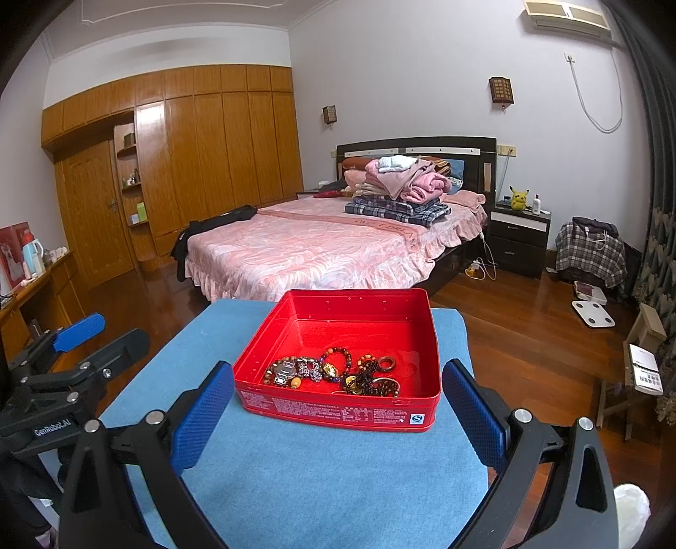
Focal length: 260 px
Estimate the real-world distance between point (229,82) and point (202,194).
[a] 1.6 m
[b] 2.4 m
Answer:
[a]
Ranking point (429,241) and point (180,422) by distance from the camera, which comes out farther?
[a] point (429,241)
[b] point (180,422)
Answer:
[a]
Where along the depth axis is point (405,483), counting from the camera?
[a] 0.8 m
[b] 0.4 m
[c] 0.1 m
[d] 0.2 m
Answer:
[d]
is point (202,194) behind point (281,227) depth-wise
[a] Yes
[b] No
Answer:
[a]
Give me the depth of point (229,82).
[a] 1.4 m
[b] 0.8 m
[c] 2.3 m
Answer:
[c]
